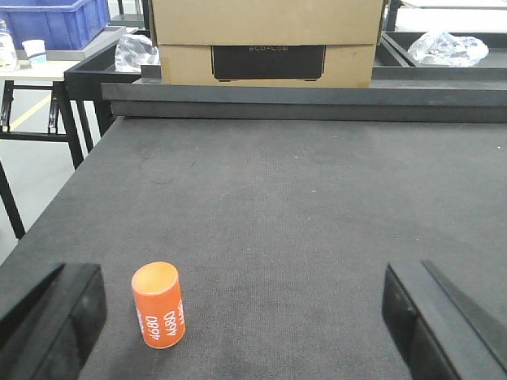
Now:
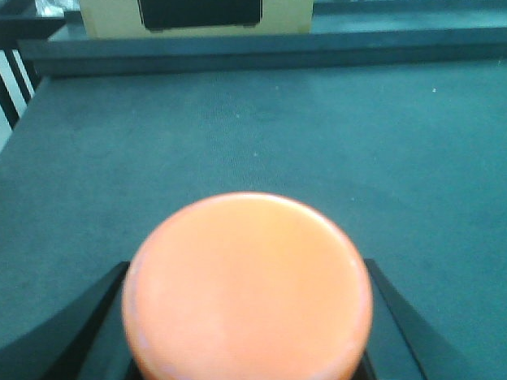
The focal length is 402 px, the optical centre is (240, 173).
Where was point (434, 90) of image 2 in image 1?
[499, 147]
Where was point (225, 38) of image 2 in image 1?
[287, 88]
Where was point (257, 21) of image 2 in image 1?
[319, 76]
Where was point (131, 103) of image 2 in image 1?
[194, 141]
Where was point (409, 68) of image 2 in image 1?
[471, 127]
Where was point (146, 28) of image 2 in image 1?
[215, 77]
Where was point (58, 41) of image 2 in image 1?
[136, 84]
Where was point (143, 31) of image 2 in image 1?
[212, 80]
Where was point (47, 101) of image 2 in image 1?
[119, 136]
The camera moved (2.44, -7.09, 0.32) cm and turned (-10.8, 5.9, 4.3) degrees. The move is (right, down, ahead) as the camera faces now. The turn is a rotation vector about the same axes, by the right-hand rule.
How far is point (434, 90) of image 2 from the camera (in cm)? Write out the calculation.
Same point in image 1: (499, 147)
Lens distortion: small
Corrected for the turn = (499, 147) rotated by (10.8, -5.9, -4.3) degrees = (446, 55)
Shift in y = 55 - 90 = -35 px
Pixels from centre = 55 - 173 = -118 px
Depth = (focal length * move down - pixels from centre * move ahead) / shift = (402 * (-7.09) - (-118) * 0.32) / (-35) = (-2850.18 - (-37.76)) / (-35) = -2812.42 / (-35) = 80.4 cm
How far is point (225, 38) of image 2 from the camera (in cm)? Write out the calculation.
Same point in image 1: (287, 88)
Lens distortion: small
Corrected for the turn = (287, 88) rotated by (10.8, -5.9, -4.3) degrees = (237, 3)
Shift in y = 3 - 38 = -35 px
Pixels from centre = 3 - 173 = -170 px
Depth = (focal length * move down - pixels from centre * move ahead) / shift = (402 * (-7.09) - (-170) * 0.32) / (-35) = (-2850.18 - (-54.4)) / (-35) = -2795.78 / (-35) = 79.9 cm
